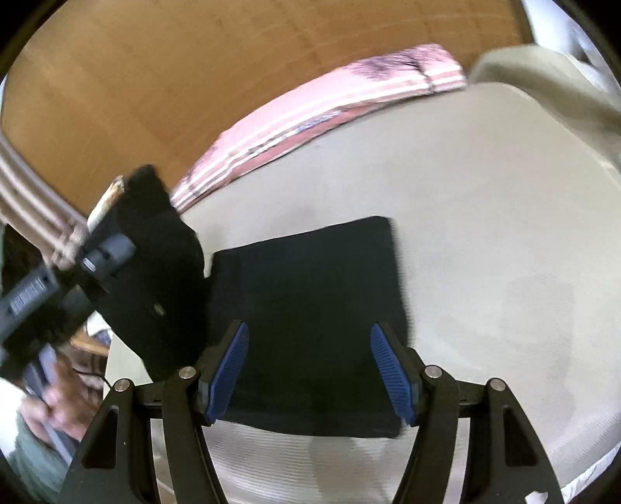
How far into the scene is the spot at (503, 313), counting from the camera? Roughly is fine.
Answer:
Close to 15cm.
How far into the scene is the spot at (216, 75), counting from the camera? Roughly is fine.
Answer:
Close to 44cm.
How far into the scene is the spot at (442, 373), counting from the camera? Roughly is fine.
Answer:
Close to 7cm.
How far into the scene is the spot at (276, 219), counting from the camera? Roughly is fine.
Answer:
Close to 37cm.
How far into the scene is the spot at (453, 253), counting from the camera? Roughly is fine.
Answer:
Close to 20cm.
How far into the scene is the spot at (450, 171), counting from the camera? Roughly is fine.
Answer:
Close to 25cm.
